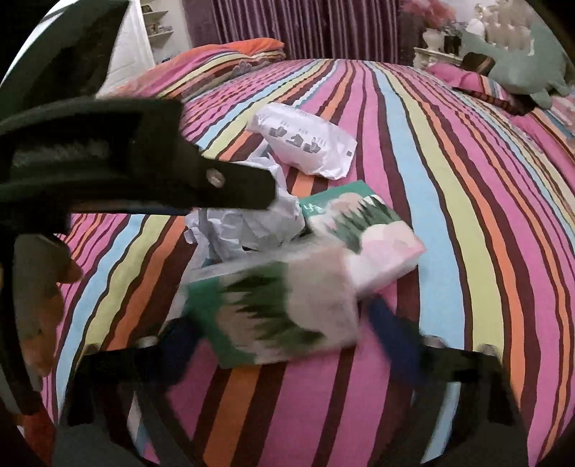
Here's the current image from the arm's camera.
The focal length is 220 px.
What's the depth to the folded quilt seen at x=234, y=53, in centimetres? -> 68.0
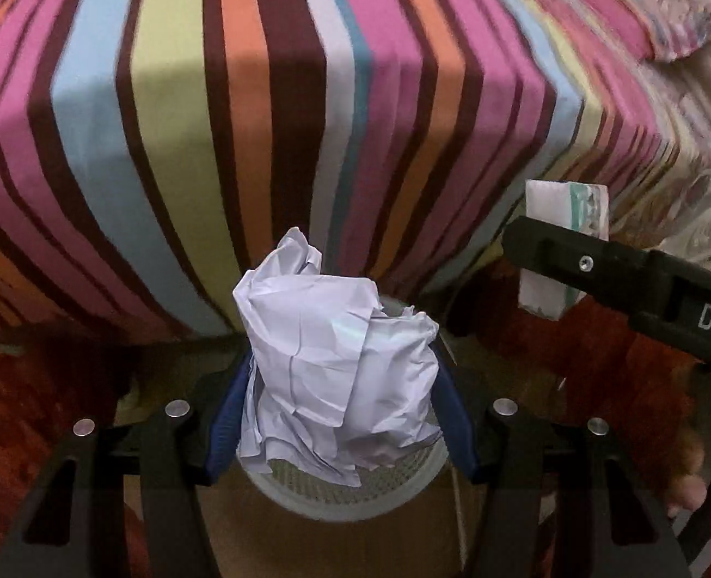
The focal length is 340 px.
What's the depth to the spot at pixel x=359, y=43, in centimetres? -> 11.2
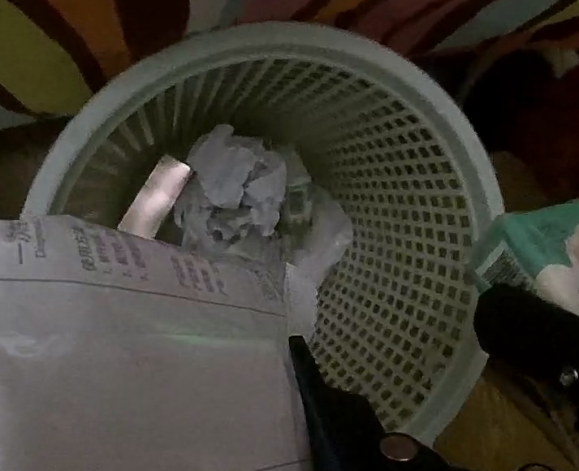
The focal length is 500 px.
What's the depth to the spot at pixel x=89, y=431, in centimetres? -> 6.6
